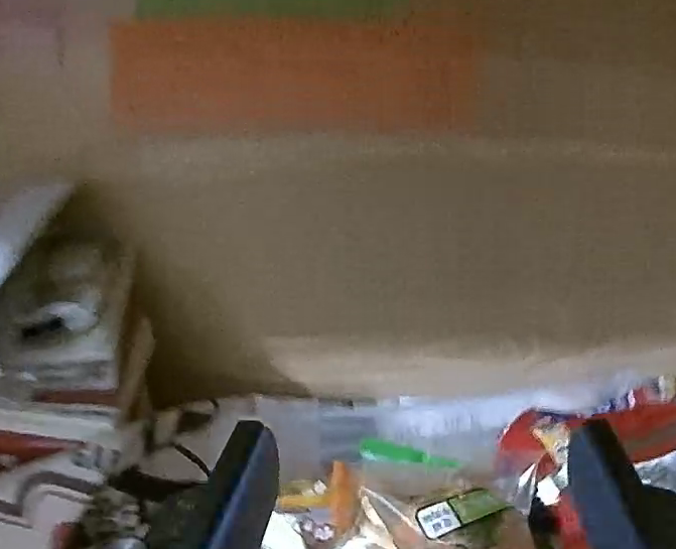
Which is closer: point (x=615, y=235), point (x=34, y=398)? That's point (x=34, y=398).
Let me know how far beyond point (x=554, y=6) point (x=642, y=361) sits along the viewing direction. My estimate is 128 millimetres.
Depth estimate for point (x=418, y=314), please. The depth is 400 millimetres.
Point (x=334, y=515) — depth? Its depth is about 256 millimetres.
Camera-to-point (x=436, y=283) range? Point (x=436, y=283) sits about 390 millimetres away.
